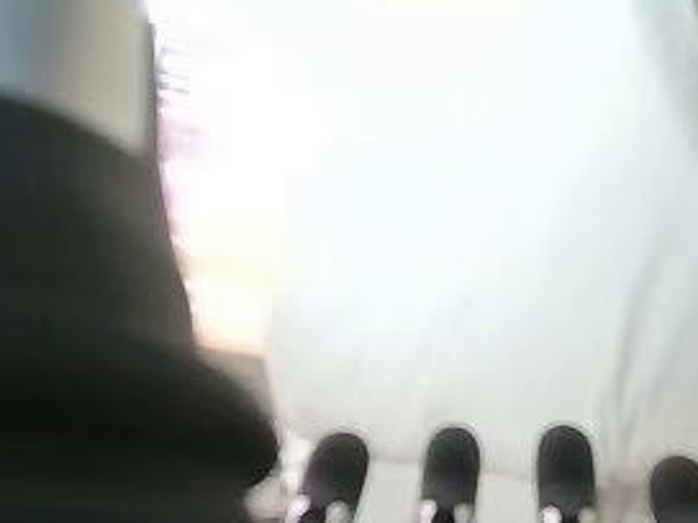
Is the surface at column 553, row 52 less than 31 cm away from where the picture was taken? Answer yes or no. no
So how far away from us is the surface at column 370, row 290 in this picture in cm? Number only. 97.6
how much further back is the surface at column 373, row 319 compared to the surface at column 414, row 442
(in cm) Number only. 13.2
I need the depth offset of the surface at column 383, row 185 relative to the surface at column 383, row 444, please. (in cm) Number only. 13.5
what is distance of the surface at column 460, row 157 to the camera
(in cm) Number only. 84.5
The surface at column 373, row 319 from the surface at column 383, row 444, distance in cm? Number only. 15.2
